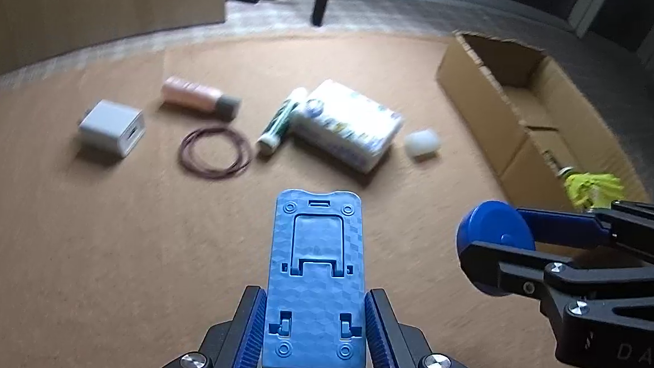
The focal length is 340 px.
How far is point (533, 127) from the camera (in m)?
0.34
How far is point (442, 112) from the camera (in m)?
0.33
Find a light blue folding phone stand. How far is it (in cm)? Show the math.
Position in the image: (316, 271)
Edge pixels: (268, 281), (365, 285)
Apparent span = √((365 - 268)² + (285 - 281)²) = 97 px
True span ≈ 3.6 cm
Depth = focal length × true span / apparent span = 340 × 3.6 / 97 = 12.6 cm
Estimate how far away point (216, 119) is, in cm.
27.7
